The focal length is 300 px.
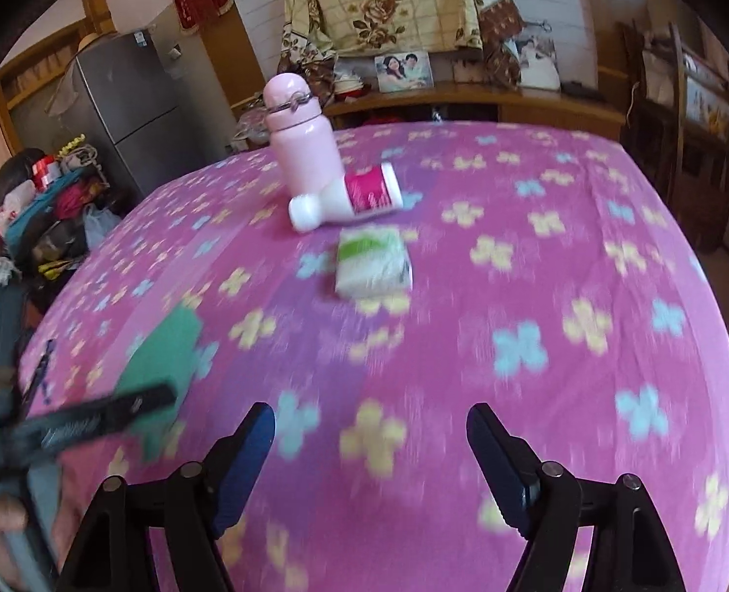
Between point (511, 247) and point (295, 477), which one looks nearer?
point (295, 477)

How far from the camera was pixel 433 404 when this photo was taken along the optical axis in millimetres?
157

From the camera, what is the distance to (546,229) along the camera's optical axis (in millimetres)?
237

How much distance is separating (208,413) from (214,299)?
129 mm

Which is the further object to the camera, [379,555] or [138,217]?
[138,217]

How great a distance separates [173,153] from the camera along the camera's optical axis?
1.457m

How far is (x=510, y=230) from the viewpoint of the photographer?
245 millimetres

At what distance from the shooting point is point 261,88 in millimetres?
1428

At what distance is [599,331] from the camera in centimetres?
15.7

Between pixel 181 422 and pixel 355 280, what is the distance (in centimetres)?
17.3

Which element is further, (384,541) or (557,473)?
(384,541)

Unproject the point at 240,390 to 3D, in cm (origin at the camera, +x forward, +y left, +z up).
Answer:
(19.5, 8.9, -6.5)

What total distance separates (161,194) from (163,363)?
90.8 cm

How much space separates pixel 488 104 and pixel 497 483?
4.414 feet

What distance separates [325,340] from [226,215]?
334 millimetres

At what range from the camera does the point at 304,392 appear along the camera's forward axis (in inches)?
7.19

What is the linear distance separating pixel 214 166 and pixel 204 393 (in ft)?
2.679

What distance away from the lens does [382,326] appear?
0.204 metres

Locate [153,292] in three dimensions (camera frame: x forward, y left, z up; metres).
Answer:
(0.339, 0.285, 0.013)

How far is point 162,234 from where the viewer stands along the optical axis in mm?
496

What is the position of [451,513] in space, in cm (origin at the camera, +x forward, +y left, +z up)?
(11.3, -4.2, -10.3)

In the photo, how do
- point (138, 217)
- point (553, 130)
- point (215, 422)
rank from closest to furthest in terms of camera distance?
point (215, 422) → point (553, 130) → point (138, 217)

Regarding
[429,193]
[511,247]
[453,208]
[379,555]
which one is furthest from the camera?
[429,193]
